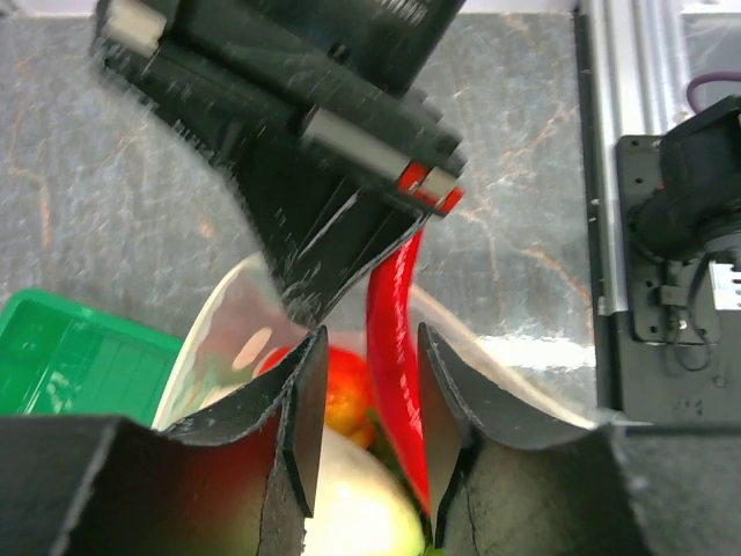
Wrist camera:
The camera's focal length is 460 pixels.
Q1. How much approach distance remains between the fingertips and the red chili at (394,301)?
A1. 2.6 cm

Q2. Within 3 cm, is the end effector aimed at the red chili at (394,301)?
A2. Yes

